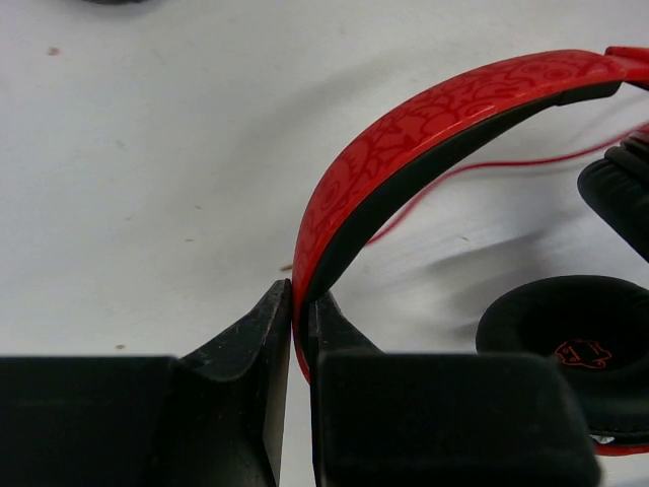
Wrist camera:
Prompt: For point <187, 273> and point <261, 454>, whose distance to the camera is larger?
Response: Point <187, 273>.

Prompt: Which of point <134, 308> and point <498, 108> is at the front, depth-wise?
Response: Point <498, 108>.

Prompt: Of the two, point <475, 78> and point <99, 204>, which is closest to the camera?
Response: Point <475, 78>.

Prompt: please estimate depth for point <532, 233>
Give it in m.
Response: 0.251m.

